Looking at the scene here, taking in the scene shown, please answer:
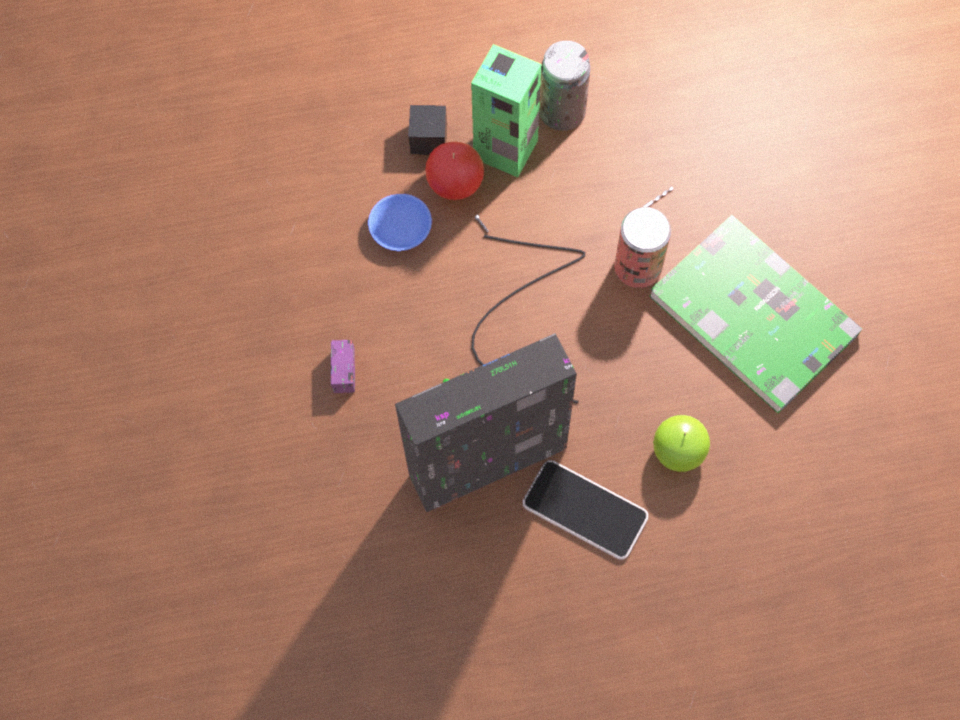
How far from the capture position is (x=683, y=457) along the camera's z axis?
1.867 meters

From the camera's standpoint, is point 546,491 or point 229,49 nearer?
point 546,491

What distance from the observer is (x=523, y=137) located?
200.2 cm

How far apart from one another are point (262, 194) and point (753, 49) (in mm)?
747

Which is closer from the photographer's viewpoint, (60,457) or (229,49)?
(60,457)

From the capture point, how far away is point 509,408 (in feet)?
5.493

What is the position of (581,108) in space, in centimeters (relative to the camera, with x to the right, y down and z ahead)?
(14.3, -35.4, 206.4)

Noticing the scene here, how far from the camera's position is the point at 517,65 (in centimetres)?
191.4

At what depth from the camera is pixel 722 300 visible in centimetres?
198.2

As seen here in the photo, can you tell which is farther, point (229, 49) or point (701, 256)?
point (229, 49)

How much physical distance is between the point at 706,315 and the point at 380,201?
1.567 feet

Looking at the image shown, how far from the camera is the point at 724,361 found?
6.459ft

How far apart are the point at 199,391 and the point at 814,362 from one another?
0.822 m

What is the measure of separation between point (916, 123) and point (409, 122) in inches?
28.61

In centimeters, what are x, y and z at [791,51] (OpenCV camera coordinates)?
(45.7, -45.2, 215.0)

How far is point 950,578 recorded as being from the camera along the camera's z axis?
6.116 ft

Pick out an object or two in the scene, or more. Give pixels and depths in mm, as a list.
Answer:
- jar (564, 85): 1995 mm
- cube (427, 128): 2053 mm

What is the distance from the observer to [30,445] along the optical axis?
1945 millimetres
